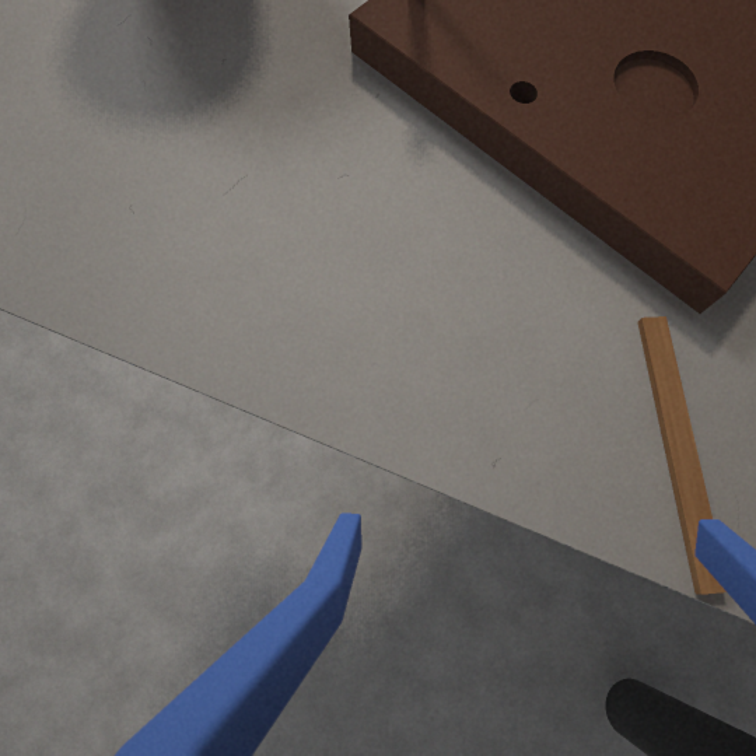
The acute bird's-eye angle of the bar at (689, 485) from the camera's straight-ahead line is 1°.
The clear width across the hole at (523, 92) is 1 centimeter.
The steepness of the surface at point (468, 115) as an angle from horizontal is 90°.
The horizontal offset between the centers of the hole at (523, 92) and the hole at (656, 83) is 5 centimeters.
